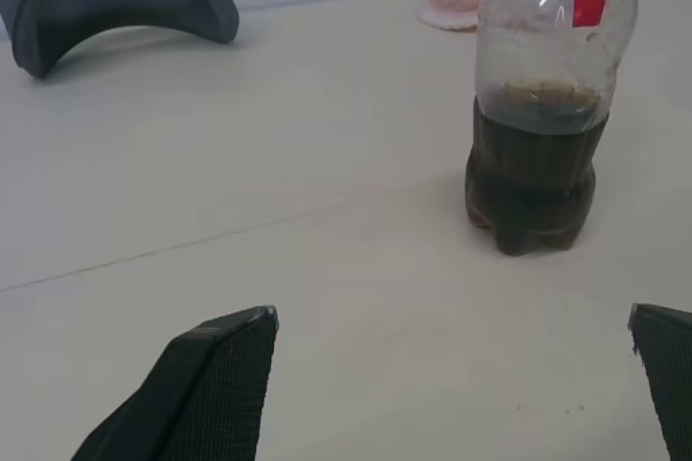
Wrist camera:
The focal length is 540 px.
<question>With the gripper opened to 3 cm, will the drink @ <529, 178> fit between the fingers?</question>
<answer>nope</answer>
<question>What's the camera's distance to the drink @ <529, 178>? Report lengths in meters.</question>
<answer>0.232 m</answer>
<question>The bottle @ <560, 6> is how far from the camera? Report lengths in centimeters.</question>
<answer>19.5 cm</answer>
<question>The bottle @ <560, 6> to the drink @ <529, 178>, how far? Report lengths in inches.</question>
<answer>2.7 in</answer>
